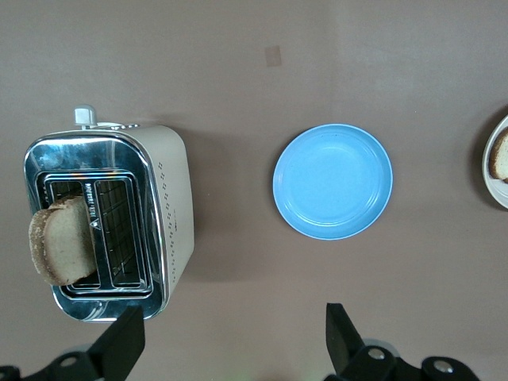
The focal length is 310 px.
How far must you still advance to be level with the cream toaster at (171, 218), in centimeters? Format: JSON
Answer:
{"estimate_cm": 24.7}
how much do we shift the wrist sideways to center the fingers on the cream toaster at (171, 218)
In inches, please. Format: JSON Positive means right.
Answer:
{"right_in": -4.1}
